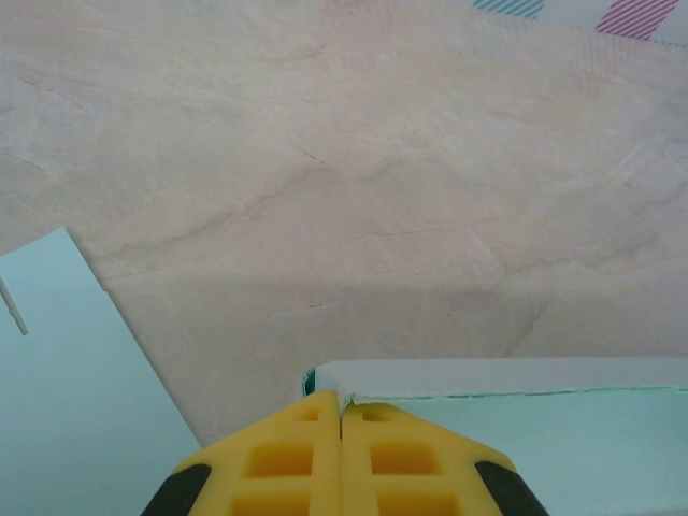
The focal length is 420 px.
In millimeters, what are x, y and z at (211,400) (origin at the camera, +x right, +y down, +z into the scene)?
(-60, 66, 198)

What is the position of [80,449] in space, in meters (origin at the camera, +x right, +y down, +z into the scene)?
(-0.108, 0.080, 0.176)

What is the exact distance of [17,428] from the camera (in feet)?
0.57

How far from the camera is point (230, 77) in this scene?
320mm

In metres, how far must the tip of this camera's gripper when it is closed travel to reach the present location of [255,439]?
0.03

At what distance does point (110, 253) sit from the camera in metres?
0.23

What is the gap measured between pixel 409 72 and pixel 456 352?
0.26 meters

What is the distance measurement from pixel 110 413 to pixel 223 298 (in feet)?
0.24

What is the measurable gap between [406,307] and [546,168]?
196 millimetres

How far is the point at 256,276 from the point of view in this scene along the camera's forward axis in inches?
9.32

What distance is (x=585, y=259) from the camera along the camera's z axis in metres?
0.30

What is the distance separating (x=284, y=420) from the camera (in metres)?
0.08

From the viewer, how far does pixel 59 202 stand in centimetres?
23.4

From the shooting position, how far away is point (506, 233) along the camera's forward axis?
29.7 cm

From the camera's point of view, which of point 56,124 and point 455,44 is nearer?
point 56,124

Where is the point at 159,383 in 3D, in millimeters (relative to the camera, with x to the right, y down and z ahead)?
(-83, 58, 196)

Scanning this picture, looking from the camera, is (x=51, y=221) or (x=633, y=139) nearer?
(x=51, y=221)

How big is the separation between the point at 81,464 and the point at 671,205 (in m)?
0.45

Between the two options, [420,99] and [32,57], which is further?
[420,99]

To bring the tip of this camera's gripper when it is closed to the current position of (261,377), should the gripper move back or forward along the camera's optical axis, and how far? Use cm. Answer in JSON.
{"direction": "forward", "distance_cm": 11.6}

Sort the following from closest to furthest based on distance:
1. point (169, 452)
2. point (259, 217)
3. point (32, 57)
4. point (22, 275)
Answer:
point (169, 452) < point (22, 275) < point (259, 217) < point (32, 57)

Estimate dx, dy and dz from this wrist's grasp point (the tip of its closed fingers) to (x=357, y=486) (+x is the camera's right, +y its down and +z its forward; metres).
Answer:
(0.002, -0.004, -0.034)

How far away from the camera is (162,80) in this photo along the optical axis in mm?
303

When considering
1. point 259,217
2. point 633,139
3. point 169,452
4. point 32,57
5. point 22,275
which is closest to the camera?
point 169,452

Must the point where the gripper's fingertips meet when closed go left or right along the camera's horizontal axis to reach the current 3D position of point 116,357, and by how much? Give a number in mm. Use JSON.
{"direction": "left", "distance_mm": 105}

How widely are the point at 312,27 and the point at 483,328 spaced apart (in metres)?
0.30

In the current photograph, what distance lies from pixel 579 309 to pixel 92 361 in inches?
11.24
